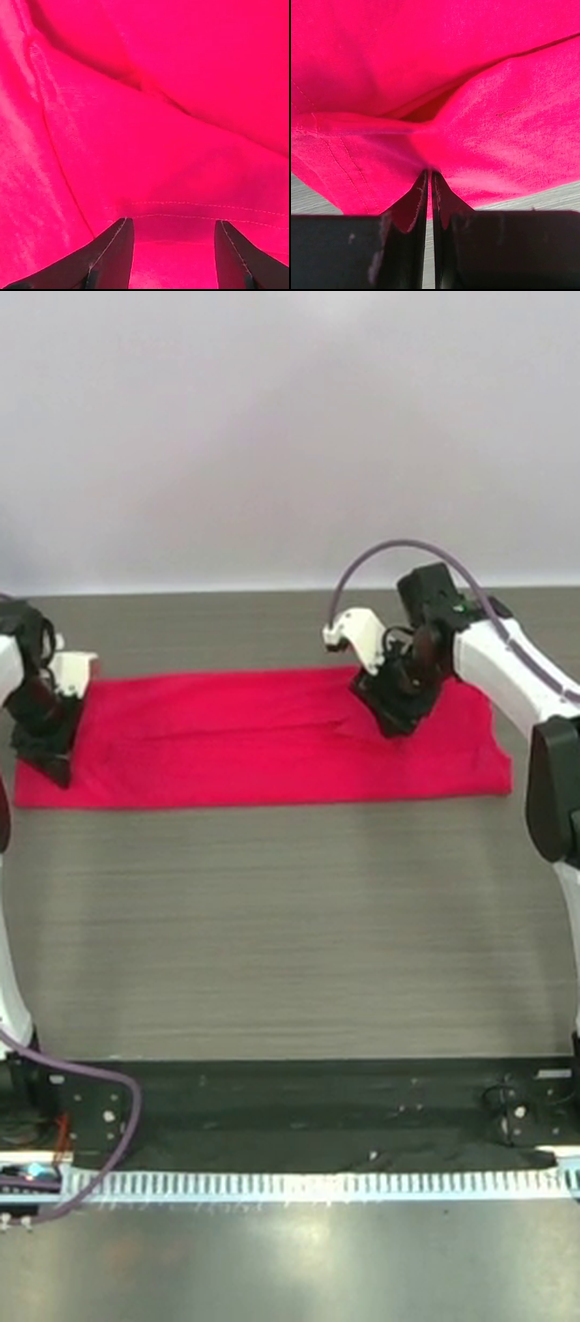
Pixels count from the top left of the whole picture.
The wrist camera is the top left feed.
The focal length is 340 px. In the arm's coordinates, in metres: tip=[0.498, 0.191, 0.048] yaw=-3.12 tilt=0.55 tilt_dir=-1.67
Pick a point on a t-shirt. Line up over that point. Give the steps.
T-shirt: at (203, 90)
Going straight down, the gripper lands at: (170, 213)
Offset right in the picture ≈ 0.015 m
Offset up in the picture ≈ 0.057 m
Picture right, in the arm's axes = (cos(yaw), sin(yaw)) = (cos(-3.12), sin(-3.12)) = (-1.000, -0.022)
Picture up, in the arm's axes = (-sin(yaw), cos(yaw)) = (0.022, -1.000)
Move = offset right × picture right + offset up × picture up = 0.015 × (-1.000, -0.022) + 0.057 × (0.022, -1.000) = (-0.014, -0.057) m
Goal = tip + move = (0.498, 0.191) + (-0.014, -0.057) = (0.484, 0.134) m
Distance to move = √((-0.014)² + (-0.057)²) = 0.059 m
Lined up before the move (within 0.02 m)? 0.059 ≥ 0.02, so no
